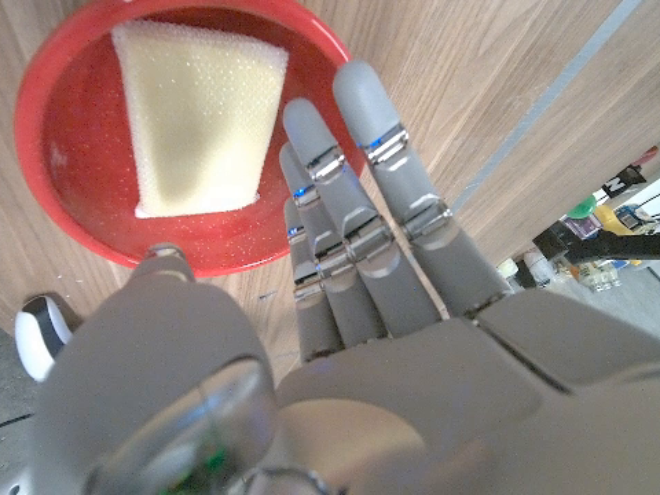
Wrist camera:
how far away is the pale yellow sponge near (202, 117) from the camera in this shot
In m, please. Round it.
approximately 0.14 m

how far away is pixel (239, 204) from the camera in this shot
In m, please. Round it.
approximately 0.21 m

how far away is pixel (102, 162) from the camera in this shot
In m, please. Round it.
approximately 0.15 m

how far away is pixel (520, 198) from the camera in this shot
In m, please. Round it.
approximately 0.42 m

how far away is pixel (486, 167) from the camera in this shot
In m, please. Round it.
approximately 0.33 m

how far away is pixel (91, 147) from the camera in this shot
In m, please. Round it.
approximately 0.14 m

